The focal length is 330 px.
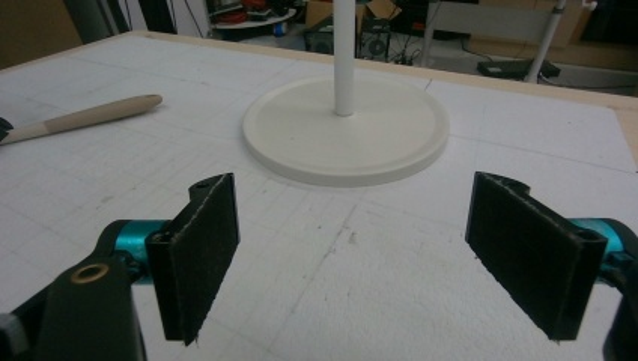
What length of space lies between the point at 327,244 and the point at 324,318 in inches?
2.05

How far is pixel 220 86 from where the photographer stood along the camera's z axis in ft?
1.423

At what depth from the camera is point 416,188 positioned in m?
0.263

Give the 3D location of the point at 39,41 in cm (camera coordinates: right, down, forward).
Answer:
(-139.1, -69.2, 162.2)

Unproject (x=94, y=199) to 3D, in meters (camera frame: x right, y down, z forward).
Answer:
(-0.183, 0.016, 0.265)

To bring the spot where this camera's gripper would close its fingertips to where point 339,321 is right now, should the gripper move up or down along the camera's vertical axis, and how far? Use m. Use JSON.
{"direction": "down", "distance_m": 0.071}

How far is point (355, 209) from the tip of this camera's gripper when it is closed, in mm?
136

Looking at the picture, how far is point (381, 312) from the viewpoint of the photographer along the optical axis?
183 mm

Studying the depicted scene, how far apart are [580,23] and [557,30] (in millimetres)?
113

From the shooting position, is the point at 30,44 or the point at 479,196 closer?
the point at 479,196

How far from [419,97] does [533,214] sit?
0.312 meters

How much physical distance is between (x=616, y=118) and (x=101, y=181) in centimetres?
50.9

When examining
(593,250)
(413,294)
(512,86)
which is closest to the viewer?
(593,250)

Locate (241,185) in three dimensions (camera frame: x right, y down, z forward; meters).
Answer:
(-0.064, 0.005, 0.272)

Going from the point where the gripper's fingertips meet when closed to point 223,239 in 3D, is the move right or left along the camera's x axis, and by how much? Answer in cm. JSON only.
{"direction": "left", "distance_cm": 3.6}

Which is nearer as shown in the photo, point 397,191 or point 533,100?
point 397,191

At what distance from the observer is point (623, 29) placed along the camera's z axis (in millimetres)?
1937

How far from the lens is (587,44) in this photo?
204.1 centimetres

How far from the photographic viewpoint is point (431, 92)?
15.74 inches

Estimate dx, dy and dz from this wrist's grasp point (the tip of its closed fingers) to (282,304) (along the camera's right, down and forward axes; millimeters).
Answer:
(-30, 65, 76)

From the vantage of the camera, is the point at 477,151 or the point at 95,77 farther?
the point at 95,77

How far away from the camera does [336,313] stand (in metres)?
0.183

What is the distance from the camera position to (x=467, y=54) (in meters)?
2.369

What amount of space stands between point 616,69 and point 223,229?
2801 millimetres

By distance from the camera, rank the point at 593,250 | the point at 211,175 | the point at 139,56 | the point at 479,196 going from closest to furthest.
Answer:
the point at 593,250, the point at 479,196, the point at 211,175, the point at 139,56

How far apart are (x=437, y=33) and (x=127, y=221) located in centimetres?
308.7

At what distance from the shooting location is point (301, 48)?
102.81 inches
